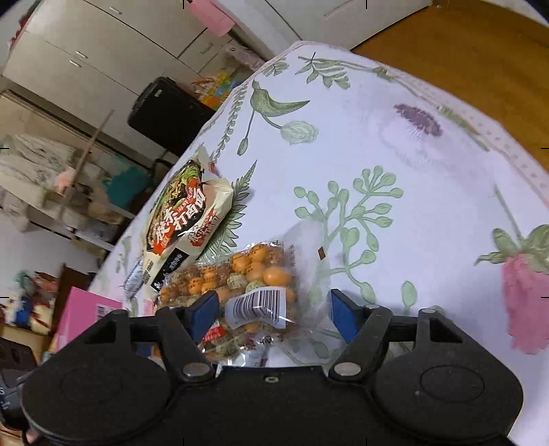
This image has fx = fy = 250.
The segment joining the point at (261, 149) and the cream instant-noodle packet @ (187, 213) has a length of 0.106 metres.
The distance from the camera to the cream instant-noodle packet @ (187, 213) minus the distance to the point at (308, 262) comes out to 0.087 metres.
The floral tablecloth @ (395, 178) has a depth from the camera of 0.159 metres.
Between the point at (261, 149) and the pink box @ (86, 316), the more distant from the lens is the pink box @ (86, 316).
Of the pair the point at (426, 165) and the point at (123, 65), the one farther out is the point at (123, 65).
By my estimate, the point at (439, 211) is 0.133 metres from the camera.
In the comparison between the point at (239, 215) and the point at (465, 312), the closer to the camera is the point at (465, 312).
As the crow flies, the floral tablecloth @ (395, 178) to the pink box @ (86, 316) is 0.478 metres.
